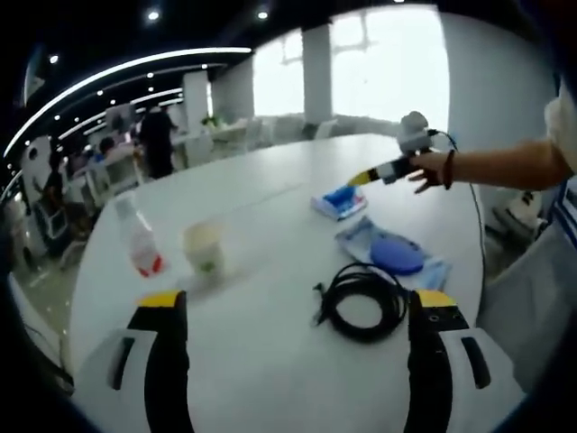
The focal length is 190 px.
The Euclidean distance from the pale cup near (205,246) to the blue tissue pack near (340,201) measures 0.33 m.
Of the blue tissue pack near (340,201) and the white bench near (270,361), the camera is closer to the white bench.
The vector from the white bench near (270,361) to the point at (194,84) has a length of 6.09 m.
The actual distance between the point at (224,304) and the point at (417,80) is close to 2.60 m.
